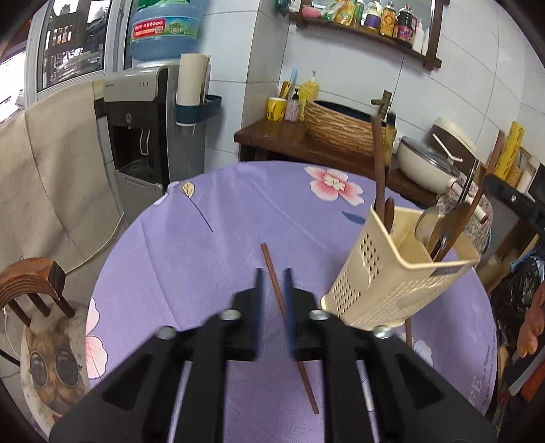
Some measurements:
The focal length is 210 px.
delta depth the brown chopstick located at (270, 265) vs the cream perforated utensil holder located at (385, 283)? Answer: approx. 5.9 in
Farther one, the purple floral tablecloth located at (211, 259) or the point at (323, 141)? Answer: the point at (323, 141)
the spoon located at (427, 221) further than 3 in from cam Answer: yes
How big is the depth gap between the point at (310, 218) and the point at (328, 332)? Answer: approx. 12.3 in
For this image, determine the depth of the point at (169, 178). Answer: approx. 26.8 in
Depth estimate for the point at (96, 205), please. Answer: approx. 25.9 in
